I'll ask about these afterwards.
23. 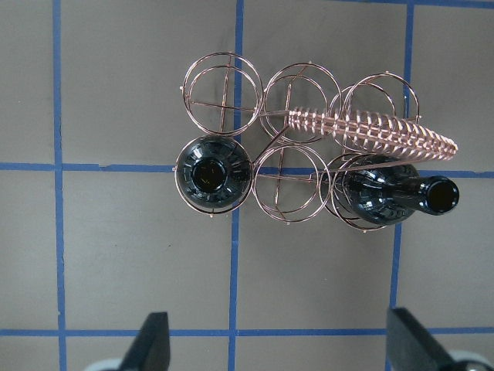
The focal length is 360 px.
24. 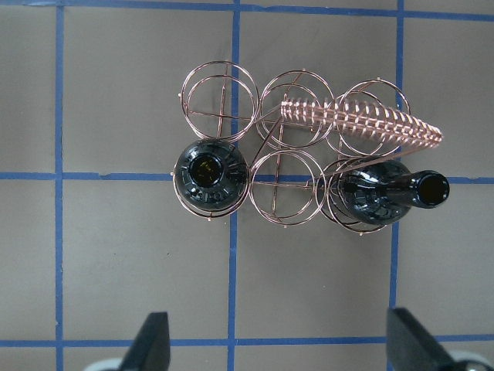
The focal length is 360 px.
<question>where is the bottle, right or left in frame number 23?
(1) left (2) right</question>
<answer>2</answer>
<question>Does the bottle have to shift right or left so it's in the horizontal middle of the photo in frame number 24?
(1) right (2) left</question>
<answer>2</answer>
